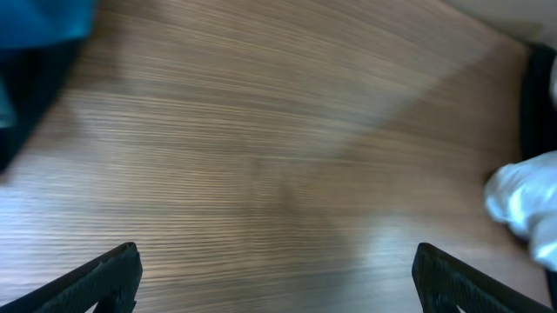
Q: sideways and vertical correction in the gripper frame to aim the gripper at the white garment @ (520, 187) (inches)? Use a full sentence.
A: It's 12.7 in right and 5.1 in down in the gripper's frame.
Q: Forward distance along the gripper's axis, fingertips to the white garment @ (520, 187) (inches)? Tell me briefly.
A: Close to 9.7 in.
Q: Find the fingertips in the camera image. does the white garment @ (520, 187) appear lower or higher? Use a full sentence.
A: The white garment @ (520, 187) is higher in the camera image.
